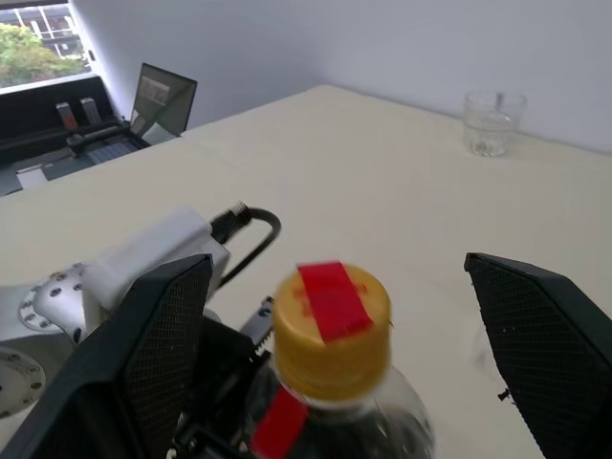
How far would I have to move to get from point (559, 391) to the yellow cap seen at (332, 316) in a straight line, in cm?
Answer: 4.4 cm
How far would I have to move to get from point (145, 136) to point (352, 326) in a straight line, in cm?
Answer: 101.3 cm
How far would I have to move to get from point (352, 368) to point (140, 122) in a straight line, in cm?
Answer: 104.5 cm
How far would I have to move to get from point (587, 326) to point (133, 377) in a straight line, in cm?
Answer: 7.6 cm
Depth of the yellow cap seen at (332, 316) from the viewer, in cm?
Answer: 8.2 cm
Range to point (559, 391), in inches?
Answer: 2.7 in
